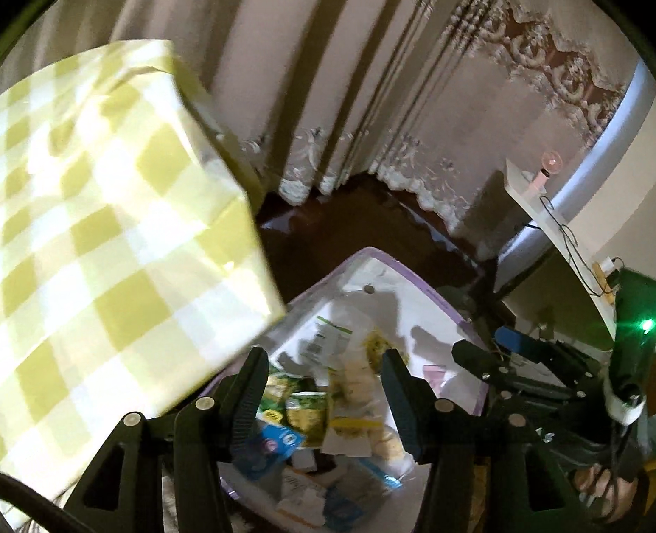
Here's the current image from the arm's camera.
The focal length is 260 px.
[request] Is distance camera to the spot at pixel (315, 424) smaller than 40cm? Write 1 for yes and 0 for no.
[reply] 1
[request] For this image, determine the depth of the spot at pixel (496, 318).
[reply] Roughly 126.6cm.
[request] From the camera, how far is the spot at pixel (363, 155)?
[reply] Its depth is about 129.5cm.
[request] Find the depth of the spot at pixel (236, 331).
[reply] 18.7cm.
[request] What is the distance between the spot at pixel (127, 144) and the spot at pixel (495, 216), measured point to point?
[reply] They're about 156.4cm apart.
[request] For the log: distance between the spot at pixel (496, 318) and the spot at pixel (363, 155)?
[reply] My estimate is 117.9cm.
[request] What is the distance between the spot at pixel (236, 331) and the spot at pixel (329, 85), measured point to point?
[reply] About 82.2cm apart.
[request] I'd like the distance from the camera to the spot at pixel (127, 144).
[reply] About 19.0cm from the camera.
